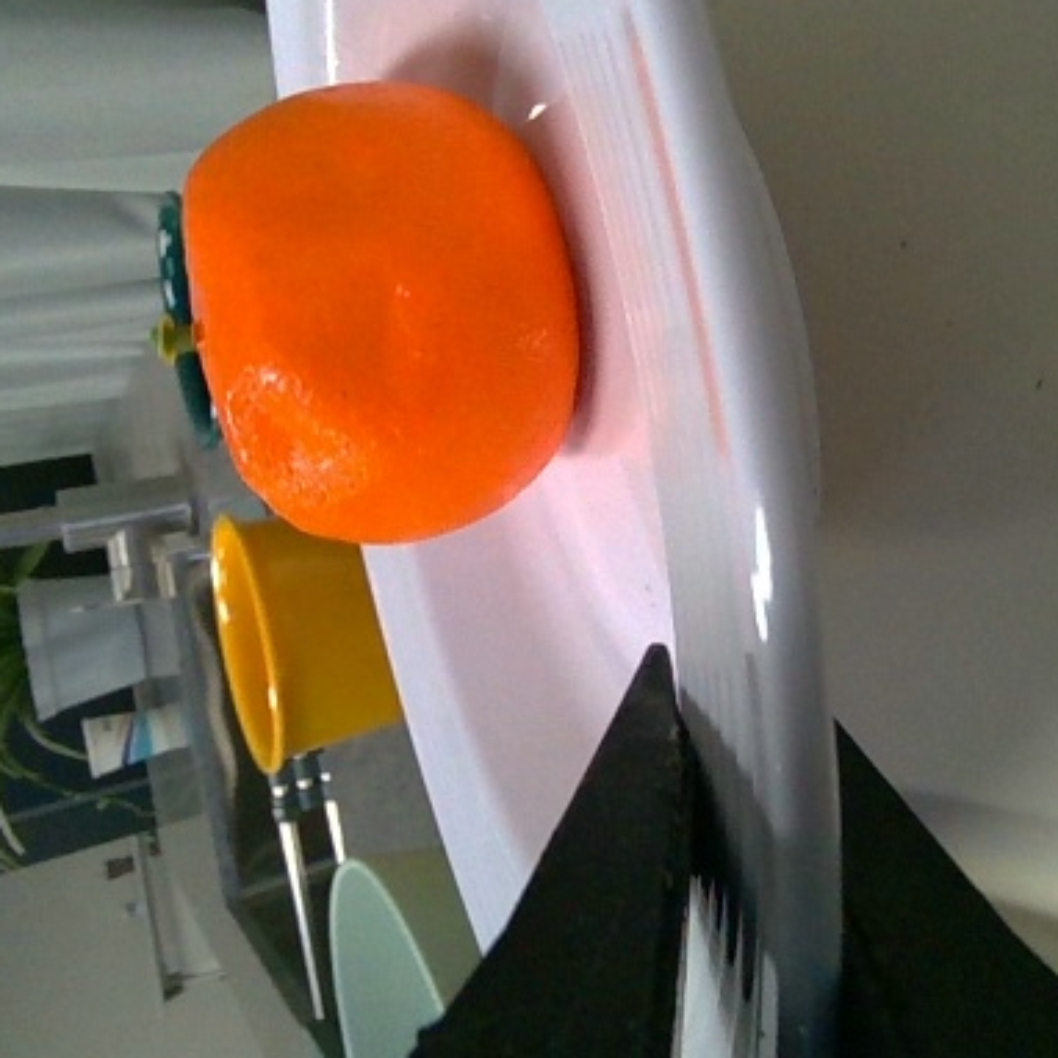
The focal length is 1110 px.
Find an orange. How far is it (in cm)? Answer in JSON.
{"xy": [389, 308], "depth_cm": 14.1}
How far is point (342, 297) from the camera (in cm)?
14.0
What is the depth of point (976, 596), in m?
0.143
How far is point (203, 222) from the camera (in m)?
0.144
